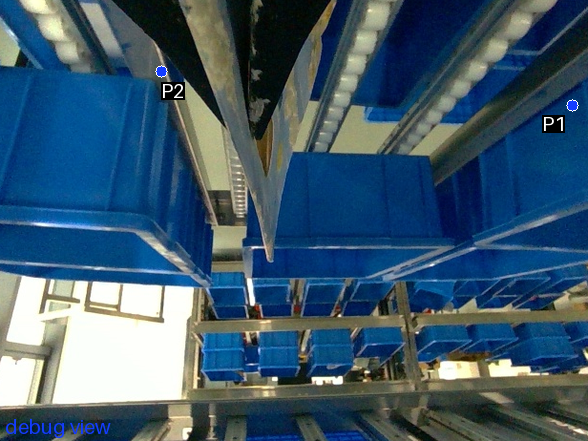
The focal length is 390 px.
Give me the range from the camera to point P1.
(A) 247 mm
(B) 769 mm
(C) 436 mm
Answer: C
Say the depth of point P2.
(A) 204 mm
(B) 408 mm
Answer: B
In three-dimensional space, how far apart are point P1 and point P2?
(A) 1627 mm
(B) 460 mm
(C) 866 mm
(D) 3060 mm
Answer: B
